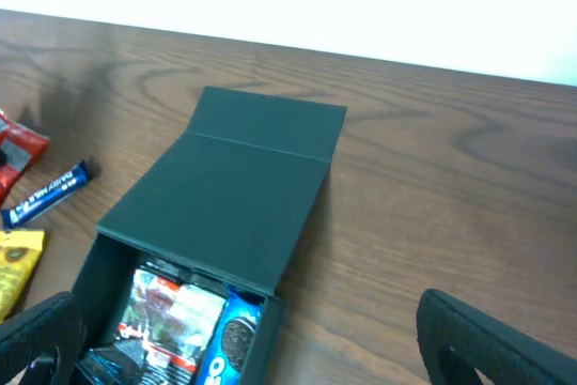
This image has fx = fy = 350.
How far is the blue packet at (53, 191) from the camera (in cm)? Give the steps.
True size: about 13.9 cm
Edge pixels: (3, 223), (87, 171)
Apparent size = sqrt((87 - 3)^2 + (223 - 171)^2) = 99 px
Depth = focal length * true size / apparent size = 350 * 13.9 / 99 = 49.1 cm
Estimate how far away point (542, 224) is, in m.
0.329
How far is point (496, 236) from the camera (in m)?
0.335
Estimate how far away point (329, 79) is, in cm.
45.1
